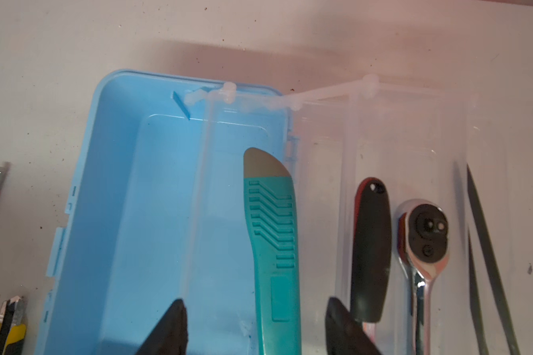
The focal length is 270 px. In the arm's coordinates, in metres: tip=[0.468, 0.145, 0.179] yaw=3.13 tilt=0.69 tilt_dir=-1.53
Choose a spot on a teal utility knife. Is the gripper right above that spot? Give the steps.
Teal utility knife: pixel (270, 195)
Where the gripper would land: (252, 275)
Error right in the picture ≈ 0.011 m
Error up in the picture ≈ 0.046 m
Picture right, in the arm's axes = (cos(yaw), sin(yaw)) = (cos(3.13), sin(3.13)) = (-1.000, 0.012)
Picture up, in the arm's axes = (-sin(yaw), cos(yaw)) = (-0.012, -1.000)
Move = error right * picture right + error up * picture up = 0.011 * (-1.000, 0.012) + 0.046 * (-0.012, -1.000) = (-0.012, -0.046) m
Goal = tip + move = (0.468, 0.145) + (-0.012, -0.046) = (0.456, 0.099) m
Length of the move = sqrt((-0.012)^2 + (-0.046)^2) = 0.048 m
Lined up (within 0.02 m)? 0.048 >= 0.02, so no
